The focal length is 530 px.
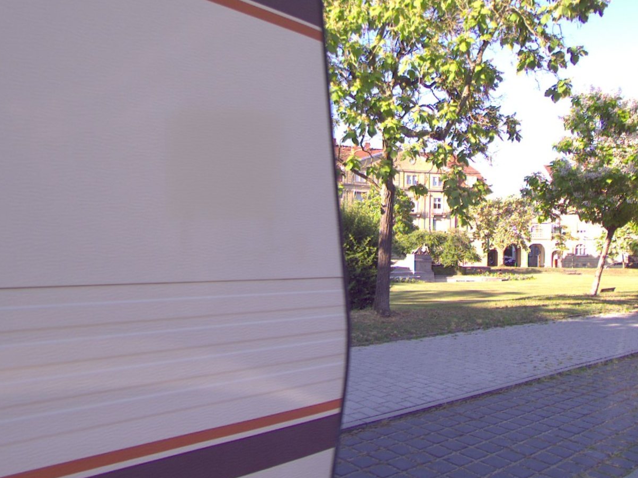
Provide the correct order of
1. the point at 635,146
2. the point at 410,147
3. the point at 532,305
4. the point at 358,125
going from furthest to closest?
the point at 635,146 > the point at 532,305 > the point at 410,147 > the point at 358,125

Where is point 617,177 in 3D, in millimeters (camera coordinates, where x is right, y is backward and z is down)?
(8030, -13541, -1594)

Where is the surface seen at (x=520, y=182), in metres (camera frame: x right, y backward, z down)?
(6.74, -17.05, -1.83)

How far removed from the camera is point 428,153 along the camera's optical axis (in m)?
8.87

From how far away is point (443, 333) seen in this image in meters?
9.03

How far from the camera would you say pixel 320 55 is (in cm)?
135

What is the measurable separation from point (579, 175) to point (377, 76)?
14259 millimetres

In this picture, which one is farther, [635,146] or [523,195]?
[523,195]

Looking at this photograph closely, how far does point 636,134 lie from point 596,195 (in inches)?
72.1

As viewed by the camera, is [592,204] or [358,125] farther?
[592,204]

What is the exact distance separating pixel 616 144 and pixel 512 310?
605cm

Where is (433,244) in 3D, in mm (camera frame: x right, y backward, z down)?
(15651, -69717, 646)

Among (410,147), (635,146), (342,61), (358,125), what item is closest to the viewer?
(342,61)

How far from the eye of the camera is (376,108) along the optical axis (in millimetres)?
1553

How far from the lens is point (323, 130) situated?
1682 mm

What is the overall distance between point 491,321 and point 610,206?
23.9ft

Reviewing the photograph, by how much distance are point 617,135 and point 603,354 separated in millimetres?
9125

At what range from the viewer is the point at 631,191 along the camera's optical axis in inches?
541

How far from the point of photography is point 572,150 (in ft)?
55.6

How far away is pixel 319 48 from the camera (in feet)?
4.42

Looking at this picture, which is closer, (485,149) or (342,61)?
(342,61)

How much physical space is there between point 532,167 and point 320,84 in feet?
52.3

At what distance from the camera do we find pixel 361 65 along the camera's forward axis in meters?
1.44
